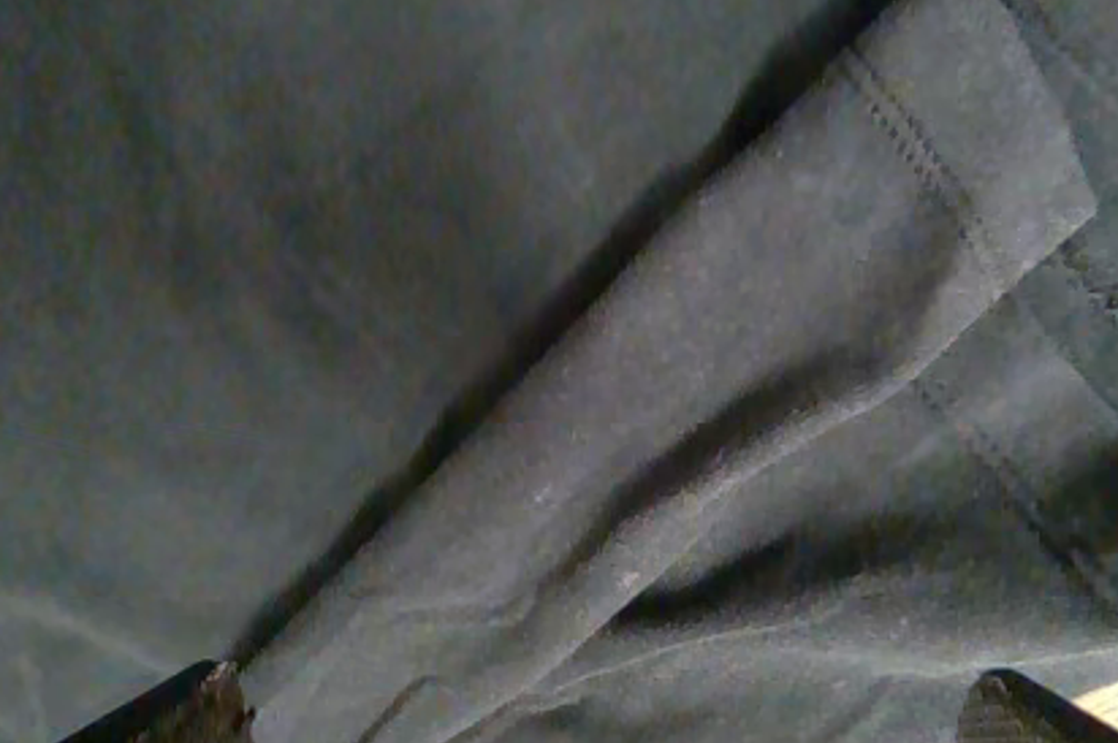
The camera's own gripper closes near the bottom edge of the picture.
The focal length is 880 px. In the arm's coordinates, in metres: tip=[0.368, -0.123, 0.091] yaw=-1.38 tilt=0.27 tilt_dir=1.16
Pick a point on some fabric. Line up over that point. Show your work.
Fabric: at (620, 326)
Where the gripper would land: (703, 442)
Gap right in the image ≈ -0.018 m
Gap up in the image ≈ 0.023 m
Image right, in the arm's axes = (cos(yaw), sin(yaw)) = (cos(-1.38), sin(-1.38)) = (0.190, -0.982)
Image up, in the arm's axes = (-sin(yaw), cos(yaw)) = (0.982, 0.190)
Move = gap right × image right + gap up × image up = -0.018 × (0.190, -0.982) + 0.023 × (0.982, 0.190) = (0.019, 0.022) m
Target = tip + move = (0.368, -0.123) + (0.019, 0.022) = (0.387, -0.101) m
Length of the move = √(0.019² + 0.022²) = 0.029 m
Already lined up (within 0.02 m)? 0.029 ≥ 0.02, so no
